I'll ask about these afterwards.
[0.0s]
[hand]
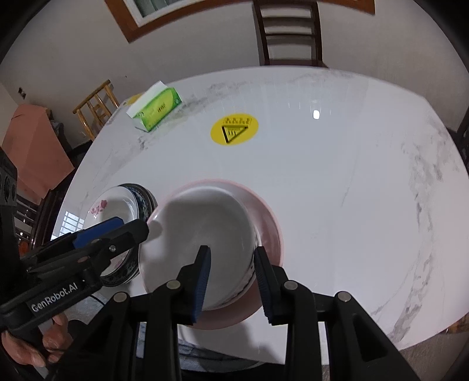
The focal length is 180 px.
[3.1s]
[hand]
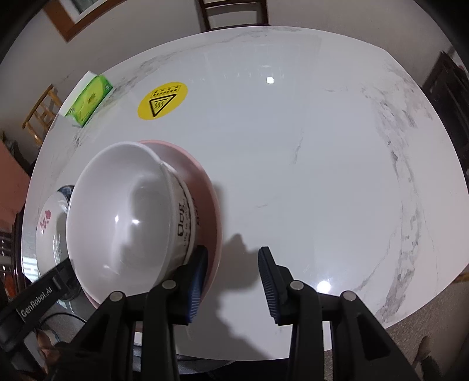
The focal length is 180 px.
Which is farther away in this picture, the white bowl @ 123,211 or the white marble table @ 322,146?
The white marble table
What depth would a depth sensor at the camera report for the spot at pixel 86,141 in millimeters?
Approx. 278 mm
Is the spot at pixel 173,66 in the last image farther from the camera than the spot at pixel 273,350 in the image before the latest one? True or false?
True
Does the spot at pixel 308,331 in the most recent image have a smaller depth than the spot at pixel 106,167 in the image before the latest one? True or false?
True
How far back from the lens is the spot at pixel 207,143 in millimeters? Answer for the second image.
Approx. 219 mm
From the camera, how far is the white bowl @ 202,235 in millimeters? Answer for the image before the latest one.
Approx. 178 mm
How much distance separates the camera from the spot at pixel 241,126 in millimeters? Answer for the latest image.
Approx. 220 mm
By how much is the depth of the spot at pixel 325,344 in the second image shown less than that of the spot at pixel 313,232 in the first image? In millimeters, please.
88 mm
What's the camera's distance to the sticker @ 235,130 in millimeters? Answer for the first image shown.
Approx. 340 mm
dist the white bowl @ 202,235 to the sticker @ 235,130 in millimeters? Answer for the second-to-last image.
Approx. 244 mm
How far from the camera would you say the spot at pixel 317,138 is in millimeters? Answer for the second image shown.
Approx. 201 mm
